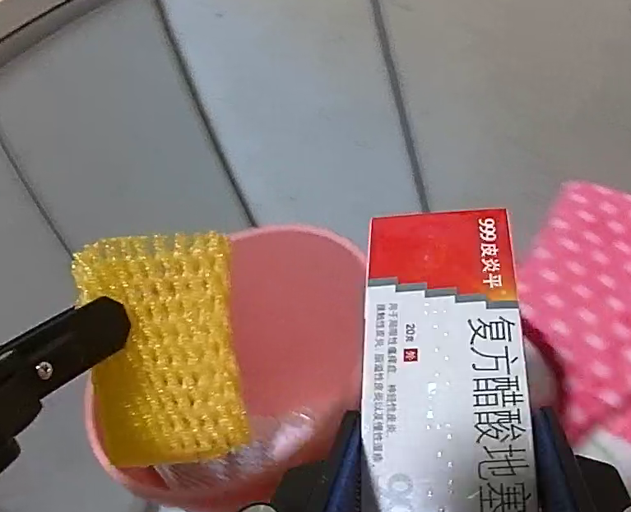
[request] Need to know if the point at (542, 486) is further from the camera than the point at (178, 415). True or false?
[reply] false
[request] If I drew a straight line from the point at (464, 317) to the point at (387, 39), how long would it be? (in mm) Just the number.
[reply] 652
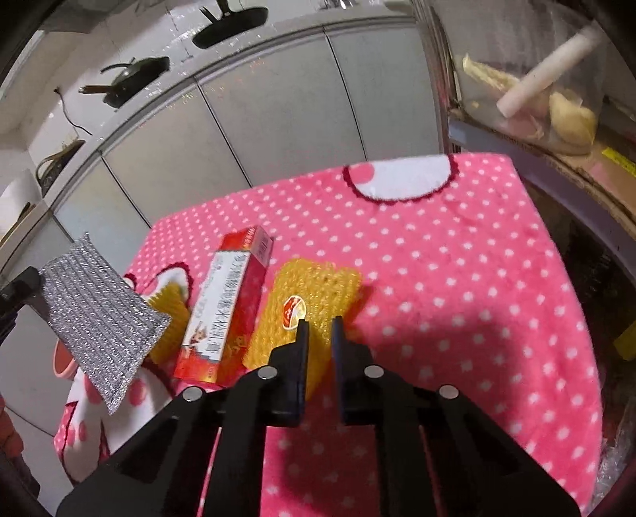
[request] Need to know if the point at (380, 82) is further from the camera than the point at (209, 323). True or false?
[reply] true
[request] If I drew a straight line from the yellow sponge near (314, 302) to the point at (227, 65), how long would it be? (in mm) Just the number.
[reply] 708
